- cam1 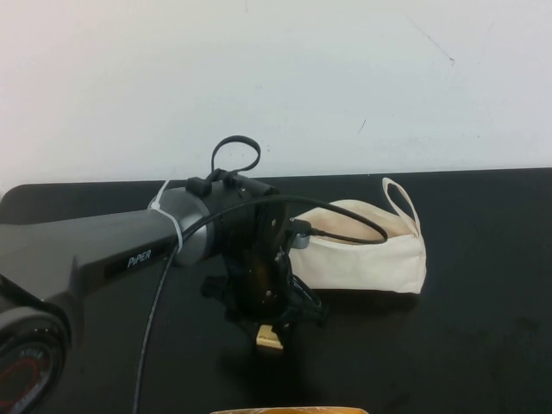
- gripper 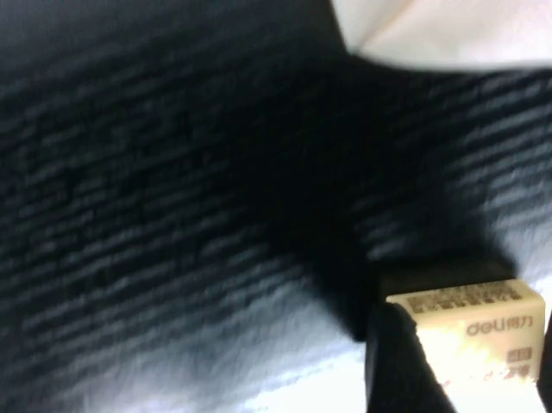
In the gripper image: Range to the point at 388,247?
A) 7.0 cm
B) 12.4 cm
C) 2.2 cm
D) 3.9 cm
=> B
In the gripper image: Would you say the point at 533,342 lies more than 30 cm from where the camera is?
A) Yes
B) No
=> B
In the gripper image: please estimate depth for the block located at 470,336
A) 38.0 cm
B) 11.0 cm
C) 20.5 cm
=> B
